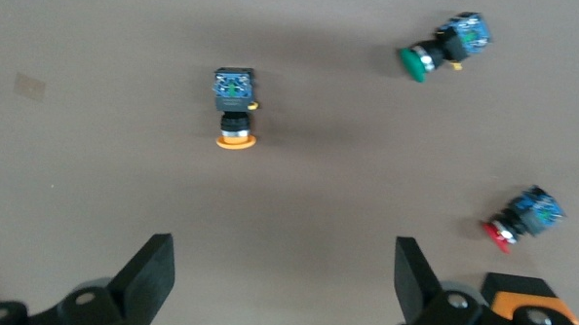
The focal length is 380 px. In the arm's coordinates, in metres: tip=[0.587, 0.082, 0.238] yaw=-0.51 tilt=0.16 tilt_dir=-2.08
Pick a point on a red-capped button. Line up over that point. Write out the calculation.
Red-capped button: at (520, 219)
Where the gripper would land: (299, 102)
Gap right in the picture ≈ 0.243 m
Gap up in the picture ≈ -0.132 m
Picture right, in the arm's axes = (cos(yaw), sin(yaw)) = (cos(-0.51), sin(-0.51)) = (0.873, -0.488)
Picture up, in the arm's axes = (-sin(yaw), cos(yaw)) = (0.488, 0.873)
Move = gap right × picture right + gap up × picture up = 0.243 × (0.873, -0.488) + (-0.132) × (0.488, 0.873) = (0.148, -0.234) m
Goal = tip + move = (0.587, 0.082) + (0.148, -0.234) = (0.735, -0.152) m
Distance to move = √(0.148² + (-0.234)²) = 0.277 m
Already lined up (within 0.02 m)? 0.277 ≥ 0.02, so no
